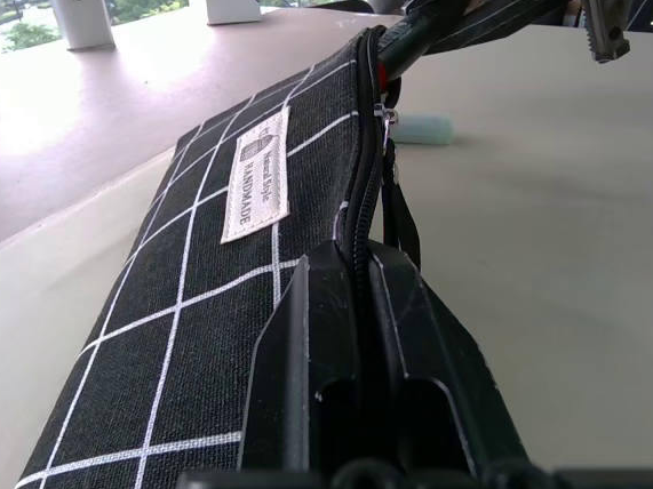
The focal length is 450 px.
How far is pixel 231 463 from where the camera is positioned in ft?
0.292

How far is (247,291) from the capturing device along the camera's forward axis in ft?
0.373

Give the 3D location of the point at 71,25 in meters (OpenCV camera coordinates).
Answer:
(-0.282, -0.243, 0.479)

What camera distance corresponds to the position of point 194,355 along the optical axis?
0.110 metres

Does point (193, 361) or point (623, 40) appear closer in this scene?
point (193, 361)

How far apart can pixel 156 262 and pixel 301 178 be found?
2.46 inches

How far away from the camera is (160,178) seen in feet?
0.807

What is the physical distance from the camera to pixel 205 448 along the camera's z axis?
94 millimetres

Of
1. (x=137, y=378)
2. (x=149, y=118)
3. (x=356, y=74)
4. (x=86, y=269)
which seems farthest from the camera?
(x=149, y=118)

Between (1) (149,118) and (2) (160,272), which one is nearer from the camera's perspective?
(2) (160,272)

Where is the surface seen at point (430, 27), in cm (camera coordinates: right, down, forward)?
(4.4, -9.1, 18.8)

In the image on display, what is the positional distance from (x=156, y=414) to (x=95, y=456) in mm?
18

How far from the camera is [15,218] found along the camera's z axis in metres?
0.215

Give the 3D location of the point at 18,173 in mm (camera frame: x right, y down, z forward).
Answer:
(-180, -42, 254)

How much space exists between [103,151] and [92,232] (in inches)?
3.79

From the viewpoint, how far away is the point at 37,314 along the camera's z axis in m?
0.160

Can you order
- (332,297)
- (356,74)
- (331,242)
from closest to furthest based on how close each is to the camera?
(332,297)
(331,242)
(356,74)

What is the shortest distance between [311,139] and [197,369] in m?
0.076

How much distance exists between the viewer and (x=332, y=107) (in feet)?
0.474

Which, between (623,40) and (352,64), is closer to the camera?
(352,64)

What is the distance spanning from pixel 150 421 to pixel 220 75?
36.5cm

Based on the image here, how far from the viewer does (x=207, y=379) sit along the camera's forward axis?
10.4cm
